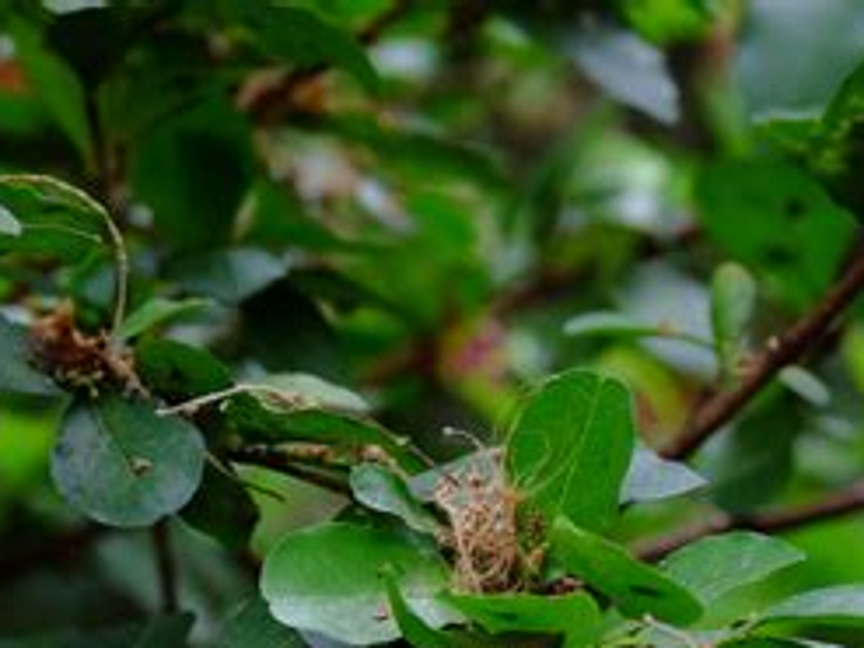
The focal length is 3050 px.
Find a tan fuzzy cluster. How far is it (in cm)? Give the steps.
Location: (484, 527)
Edge pixels: (477, 453), (494, 590)
Apparent size = √((494 − 477)² + (590 − 453)²) = 138 px
Physical size ≈ 1.8 cm
Depth = focal length × physical size / apparent size = 3050 × 1.8 / 138 = 39.8 cm
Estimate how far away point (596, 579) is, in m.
0.389
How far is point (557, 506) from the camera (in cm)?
40.2
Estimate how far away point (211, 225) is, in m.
0.523
